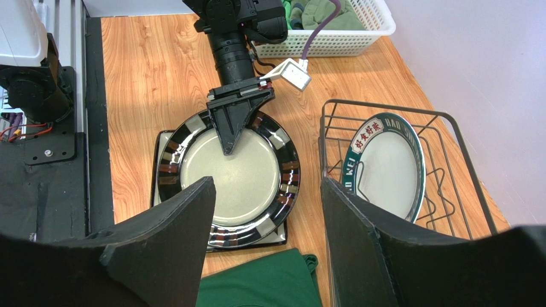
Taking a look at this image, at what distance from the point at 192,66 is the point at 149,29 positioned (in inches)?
5.62

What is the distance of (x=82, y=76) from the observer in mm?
530

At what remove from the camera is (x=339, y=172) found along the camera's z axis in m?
0.532

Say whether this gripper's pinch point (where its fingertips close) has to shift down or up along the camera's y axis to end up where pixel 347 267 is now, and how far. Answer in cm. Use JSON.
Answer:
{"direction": "down", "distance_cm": 2.5}

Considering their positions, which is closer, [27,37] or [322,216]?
[27,37]

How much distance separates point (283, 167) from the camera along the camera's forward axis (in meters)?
0.455

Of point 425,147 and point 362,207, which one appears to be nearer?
point 362,207

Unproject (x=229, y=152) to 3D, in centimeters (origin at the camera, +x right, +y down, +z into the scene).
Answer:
(-6.3, 0.1, 43.2)

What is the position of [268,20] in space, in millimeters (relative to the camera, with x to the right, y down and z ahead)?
(-2, -191, 397)

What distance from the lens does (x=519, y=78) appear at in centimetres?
48.3

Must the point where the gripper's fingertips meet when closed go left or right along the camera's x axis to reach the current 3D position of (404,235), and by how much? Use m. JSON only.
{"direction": "right", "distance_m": 0.036}

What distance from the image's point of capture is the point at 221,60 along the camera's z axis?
15.95 inches

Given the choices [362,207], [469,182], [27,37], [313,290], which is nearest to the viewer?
[362,207]

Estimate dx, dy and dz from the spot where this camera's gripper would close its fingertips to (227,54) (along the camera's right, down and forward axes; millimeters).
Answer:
(-60, -159, 250)

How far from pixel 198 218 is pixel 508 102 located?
0.625 m

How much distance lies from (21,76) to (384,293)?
485 mm

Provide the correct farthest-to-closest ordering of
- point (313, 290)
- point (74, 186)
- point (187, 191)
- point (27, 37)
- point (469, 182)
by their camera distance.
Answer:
point (469, 182) > point (74, 186) > point (313, 290) > point (27, 37) > point (187, 191)

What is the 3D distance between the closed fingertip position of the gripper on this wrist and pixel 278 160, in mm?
309

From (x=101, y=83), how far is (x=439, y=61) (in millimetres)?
727

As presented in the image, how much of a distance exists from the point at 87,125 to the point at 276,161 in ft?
1.151

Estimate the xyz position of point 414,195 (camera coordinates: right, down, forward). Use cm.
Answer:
(18.8, 5.6, 35.3)

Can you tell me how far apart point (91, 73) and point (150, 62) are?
0.118 meters

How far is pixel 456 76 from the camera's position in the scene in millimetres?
590

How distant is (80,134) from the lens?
471 mm

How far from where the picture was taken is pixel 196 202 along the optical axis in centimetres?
11.3

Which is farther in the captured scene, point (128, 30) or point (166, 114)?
point (128, 30)

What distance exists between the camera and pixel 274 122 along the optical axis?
45.5 centimetres
